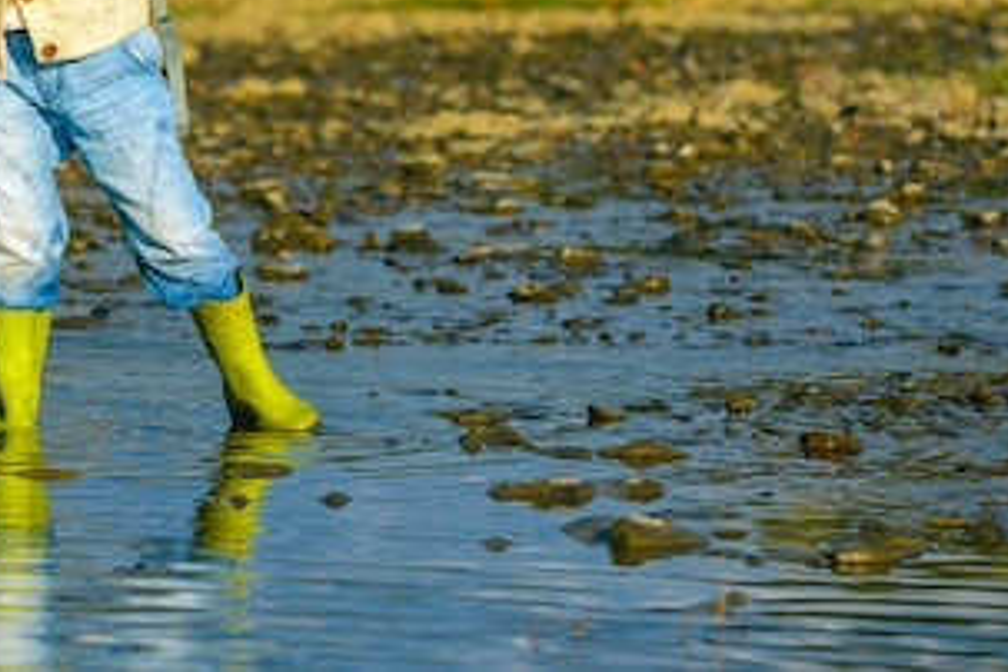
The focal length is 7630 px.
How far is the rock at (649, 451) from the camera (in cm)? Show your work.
Edges: (602, 457), (679, 449)
Physical span ~ 15.7 cm
Span in pixels = sqrt((679 - 602)**2 + (457 - 449)**2) = 77 px
Depth = focal length * physical span / span in pixels = 7630 * 15.7 / 77 = 1555.7 cm
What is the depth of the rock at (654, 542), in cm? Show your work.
Edges: (609, 553), (699, 534)
Physical span ~ 16.5 cm
Span in pixels = sqrt((699 - 609)**2 + (553 - 534)**2) = 92 px
Depth = focal length * physical span / span in pixels = 7630 * 16.5 / 92 = 1368.4 cm
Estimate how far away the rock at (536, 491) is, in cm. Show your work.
Edges: (489, 495), (595, 492)
Physical span ~ 20.5 cm
Span in pixels = sqrt((595 - 489)**2 + (495 - 492)**2) = 106 px
Depth = focal length * physical span / span in pixels = 7630 * 20.5 / 106 = 1475.6 cm
